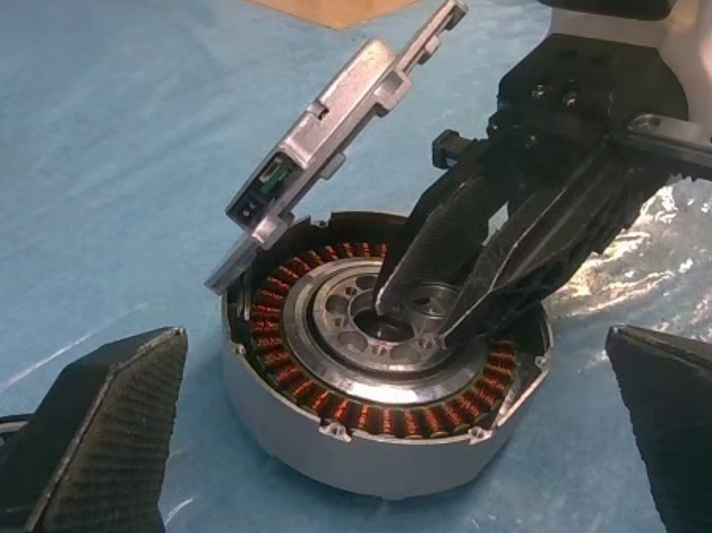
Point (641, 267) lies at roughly 0.276m from the camera.
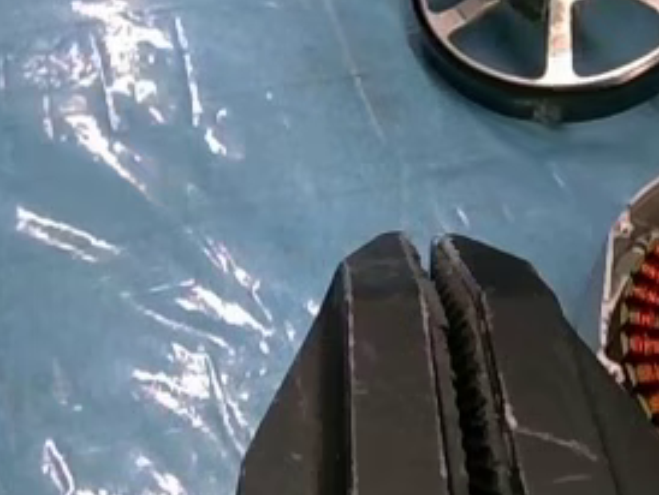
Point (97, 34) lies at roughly 0.260m from the camera.
